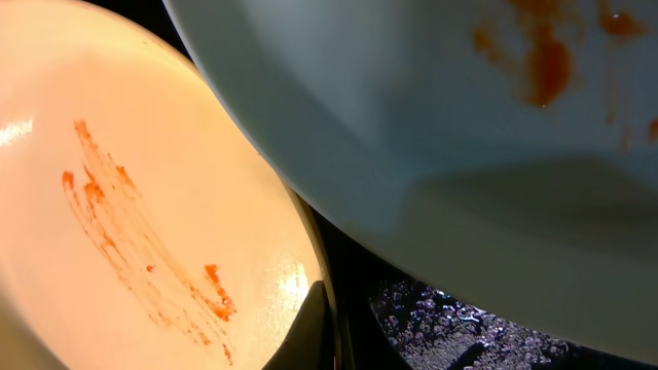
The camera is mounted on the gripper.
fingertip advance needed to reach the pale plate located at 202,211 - 2.4 centimeters
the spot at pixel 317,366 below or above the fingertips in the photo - below
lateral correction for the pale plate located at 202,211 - left by 4.1 centimeters
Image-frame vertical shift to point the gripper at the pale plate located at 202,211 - up
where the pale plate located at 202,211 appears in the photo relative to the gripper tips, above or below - above
